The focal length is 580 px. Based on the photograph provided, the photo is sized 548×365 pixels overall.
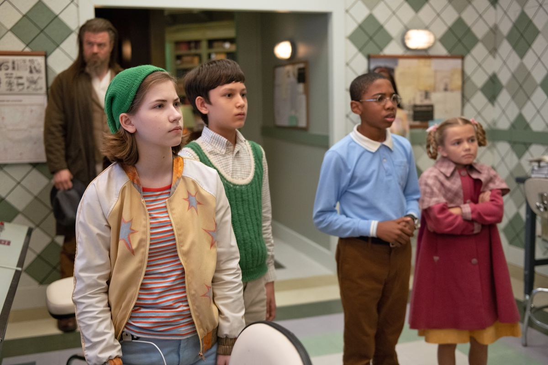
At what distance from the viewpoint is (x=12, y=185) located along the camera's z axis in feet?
11.3

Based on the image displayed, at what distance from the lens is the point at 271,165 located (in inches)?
218

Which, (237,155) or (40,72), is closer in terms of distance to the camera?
(237,155)

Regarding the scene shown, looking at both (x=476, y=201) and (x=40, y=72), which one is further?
(x=40, y=72)

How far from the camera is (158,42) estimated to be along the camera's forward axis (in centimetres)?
610

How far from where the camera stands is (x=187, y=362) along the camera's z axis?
1377mm

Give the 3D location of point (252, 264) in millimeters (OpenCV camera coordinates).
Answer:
(-67, 259, 1812)

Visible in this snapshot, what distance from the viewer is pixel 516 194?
13.5 feet

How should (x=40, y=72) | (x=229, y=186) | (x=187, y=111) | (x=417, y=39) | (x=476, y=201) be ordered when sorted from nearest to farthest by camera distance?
1. (x=229, y=186)
2. (x=476, y=201)
3. (x=40, y=72)
4. (x=417, y=39)
5. (x=187, y=111)

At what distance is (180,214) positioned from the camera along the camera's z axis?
1.34 m

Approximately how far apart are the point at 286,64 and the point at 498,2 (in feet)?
5.71

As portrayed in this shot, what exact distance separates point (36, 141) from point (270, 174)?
262 cm

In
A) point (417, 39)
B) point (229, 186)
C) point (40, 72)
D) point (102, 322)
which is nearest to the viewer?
point (102, 322)

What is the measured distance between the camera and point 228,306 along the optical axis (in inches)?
56.4

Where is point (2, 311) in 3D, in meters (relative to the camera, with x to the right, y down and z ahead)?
(-0.72, 0.34, 1.52)

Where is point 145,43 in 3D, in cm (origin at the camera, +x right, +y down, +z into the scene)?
(-114, -124, 511)

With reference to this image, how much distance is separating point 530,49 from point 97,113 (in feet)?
9.42

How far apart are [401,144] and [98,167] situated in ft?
6.06

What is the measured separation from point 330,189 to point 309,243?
2.64 metres

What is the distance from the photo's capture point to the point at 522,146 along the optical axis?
406 centimetres

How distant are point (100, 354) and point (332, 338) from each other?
1929 mm

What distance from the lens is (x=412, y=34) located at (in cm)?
409
